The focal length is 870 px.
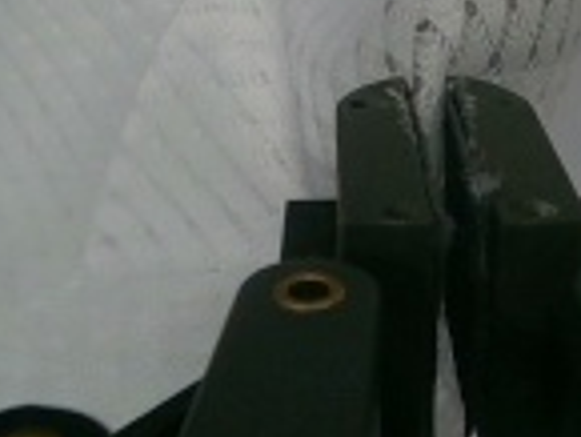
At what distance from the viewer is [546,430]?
82mm

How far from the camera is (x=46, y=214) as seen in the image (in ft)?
0.639

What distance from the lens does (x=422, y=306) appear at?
0.264 ft

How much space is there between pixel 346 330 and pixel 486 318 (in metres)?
0.017

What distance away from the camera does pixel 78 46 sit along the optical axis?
20.3 cm

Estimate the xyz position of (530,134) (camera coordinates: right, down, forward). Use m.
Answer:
(0.026, -0.009, 0.092)

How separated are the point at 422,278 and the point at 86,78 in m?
0.139

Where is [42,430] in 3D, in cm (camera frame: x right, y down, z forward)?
(-1.7, 1.4, 6.4)

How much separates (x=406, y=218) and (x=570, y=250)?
0.015 metres

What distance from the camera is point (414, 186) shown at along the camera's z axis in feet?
0.276

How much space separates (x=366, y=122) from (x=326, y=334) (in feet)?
0.116

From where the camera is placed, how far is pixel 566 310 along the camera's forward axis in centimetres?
7.4

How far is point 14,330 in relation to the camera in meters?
0.187

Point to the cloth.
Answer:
[130,50]

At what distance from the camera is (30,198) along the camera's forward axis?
19.8 centimetres
